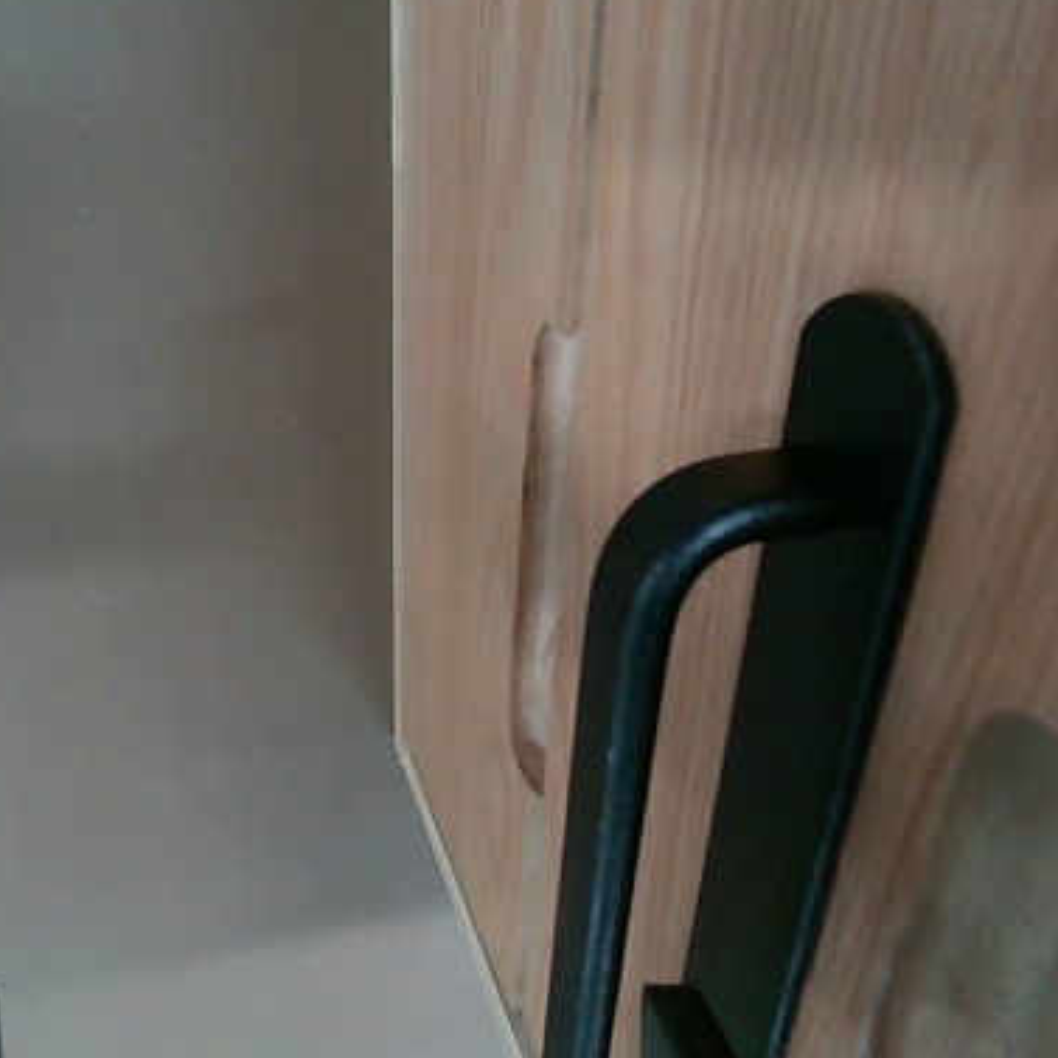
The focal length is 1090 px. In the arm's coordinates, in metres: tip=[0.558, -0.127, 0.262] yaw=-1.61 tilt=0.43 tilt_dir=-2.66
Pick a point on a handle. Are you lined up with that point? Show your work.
Handle: at (840, 498)
Where the gripper would land: (188, 383)
Error right in the picture ≈ 0.068 m
Error up in the picture ≈ 0.071 m, ignoring height (the point only appears below the landing spot because of the viewpoint)
Picture right, in the arm's axes = (cos(yaw), sin(yaw)) = (cos(-1.61), sin(-1.61)) = (-0.039, -0.999)
Picture up, in the arm's axes = (-sin(yaw), cos(yaw)) = (0.999, -0.039)
Move = error right * picture right + error up * picture up = 0.068 * (-0.039, -0.999) + 0.071 * (0.999, -0.039) = (0.068, -0.071) m
New position = tip + move = (0.558, -0.127) + (0.068, -0.071) = (0.626, -0.198) m
Distance to move = sqrt(0.068^2 + (-0.071)^2) = 0.098 m
Lined up (within 0.02 m)? 0.098 >= 0.02, so no
